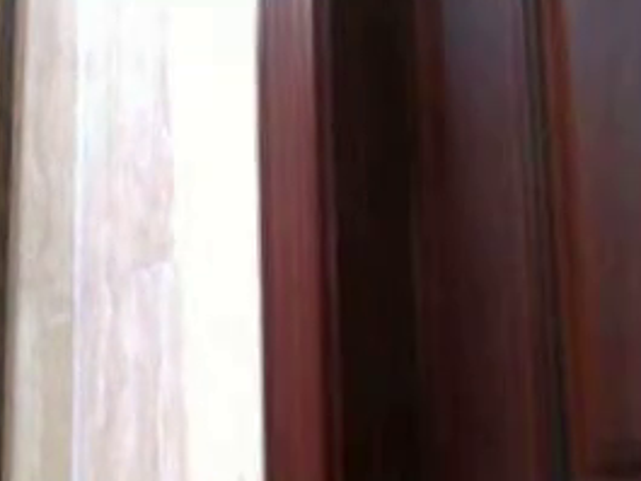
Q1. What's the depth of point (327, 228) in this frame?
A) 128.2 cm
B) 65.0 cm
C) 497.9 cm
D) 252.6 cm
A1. B)

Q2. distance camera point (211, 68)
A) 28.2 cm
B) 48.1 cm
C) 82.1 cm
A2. C)

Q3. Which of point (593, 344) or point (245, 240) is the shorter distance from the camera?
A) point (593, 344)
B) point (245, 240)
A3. A)

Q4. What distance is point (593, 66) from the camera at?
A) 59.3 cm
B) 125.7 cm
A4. A)

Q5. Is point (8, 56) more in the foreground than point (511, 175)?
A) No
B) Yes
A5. A)

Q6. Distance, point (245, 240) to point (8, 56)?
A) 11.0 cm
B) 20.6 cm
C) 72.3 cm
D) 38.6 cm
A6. D)

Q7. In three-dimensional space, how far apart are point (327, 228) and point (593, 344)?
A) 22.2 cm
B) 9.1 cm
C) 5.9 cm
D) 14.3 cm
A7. A)

